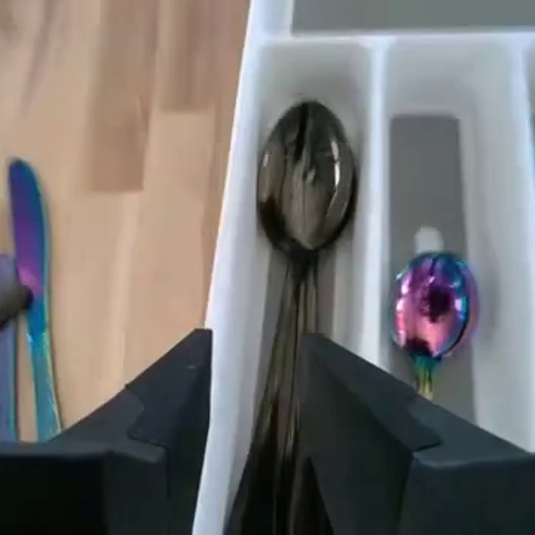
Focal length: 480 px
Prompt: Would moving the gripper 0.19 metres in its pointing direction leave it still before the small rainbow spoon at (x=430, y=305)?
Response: Nope

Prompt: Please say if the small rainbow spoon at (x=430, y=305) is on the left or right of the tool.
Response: Right

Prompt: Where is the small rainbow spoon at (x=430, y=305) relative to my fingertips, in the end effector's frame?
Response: Right 0.080 metres, then down 0.025 metres, then forward 0.086 metres

